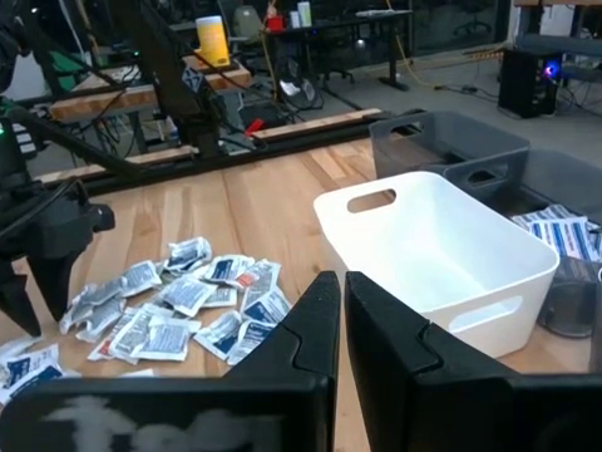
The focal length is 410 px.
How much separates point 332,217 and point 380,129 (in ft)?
0.82

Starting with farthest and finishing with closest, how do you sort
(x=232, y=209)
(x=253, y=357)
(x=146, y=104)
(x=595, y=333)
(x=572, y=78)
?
(x=572, y=78), (x=146, y=104), (x=232, y=209), (x=595, y=333), (x=253, y=357)

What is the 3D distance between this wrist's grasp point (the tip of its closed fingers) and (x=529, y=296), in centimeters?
22.4

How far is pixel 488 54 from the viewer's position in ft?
15.82

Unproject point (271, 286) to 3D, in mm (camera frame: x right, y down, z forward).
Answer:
(-29, 61, 412)

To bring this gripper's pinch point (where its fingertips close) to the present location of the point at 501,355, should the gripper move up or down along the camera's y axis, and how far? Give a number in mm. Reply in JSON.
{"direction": "down", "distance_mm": 83}

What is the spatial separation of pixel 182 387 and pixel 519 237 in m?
0.33

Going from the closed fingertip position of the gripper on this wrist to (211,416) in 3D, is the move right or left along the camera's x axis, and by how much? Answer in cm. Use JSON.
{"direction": "left", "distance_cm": 2.0}

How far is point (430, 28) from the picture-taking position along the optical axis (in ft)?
16.35

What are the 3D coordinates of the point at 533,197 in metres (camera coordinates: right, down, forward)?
(0.273, -0.033, 0.471)

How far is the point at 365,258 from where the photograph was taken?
443 millimetres

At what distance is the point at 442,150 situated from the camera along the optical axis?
0.64 metres

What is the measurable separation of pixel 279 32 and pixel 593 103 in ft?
9.09

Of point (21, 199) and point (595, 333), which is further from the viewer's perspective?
point (21, 199)

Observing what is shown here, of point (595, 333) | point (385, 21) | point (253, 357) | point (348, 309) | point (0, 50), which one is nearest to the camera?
point (253, 357)

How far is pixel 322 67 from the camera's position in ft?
14.95

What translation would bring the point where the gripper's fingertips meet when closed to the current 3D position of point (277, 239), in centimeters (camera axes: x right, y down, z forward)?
(-4.2, -0.1, 40.1)

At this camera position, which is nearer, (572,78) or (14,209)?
(14,209)

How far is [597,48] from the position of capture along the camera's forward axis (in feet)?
8.72

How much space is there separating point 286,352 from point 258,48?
460.3 cm

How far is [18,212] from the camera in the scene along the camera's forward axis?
34.9 cm

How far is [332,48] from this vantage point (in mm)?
4503

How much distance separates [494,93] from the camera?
373.2 centimetres

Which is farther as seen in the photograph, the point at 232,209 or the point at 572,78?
the point at 572,78

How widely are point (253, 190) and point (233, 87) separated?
3.925 ft

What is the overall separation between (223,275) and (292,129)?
0.48 m

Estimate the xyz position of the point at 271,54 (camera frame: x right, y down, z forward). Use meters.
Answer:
(-0.289, -1.686, 4.004)
